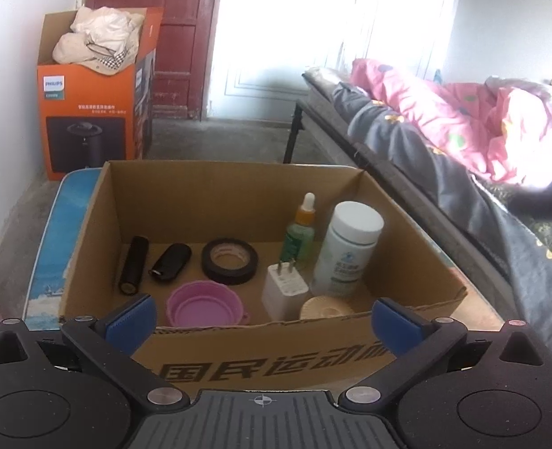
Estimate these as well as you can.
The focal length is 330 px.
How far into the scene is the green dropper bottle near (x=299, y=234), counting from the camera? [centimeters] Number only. 36.7
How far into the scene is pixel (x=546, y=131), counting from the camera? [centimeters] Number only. 63.1
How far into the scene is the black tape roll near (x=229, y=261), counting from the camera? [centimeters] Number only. 37.6
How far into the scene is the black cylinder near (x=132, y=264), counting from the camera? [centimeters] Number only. 32.7
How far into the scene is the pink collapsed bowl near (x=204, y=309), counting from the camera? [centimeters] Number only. 30.6
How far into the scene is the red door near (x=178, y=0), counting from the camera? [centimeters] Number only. 150.3
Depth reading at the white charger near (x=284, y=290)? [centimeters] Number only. 30.0
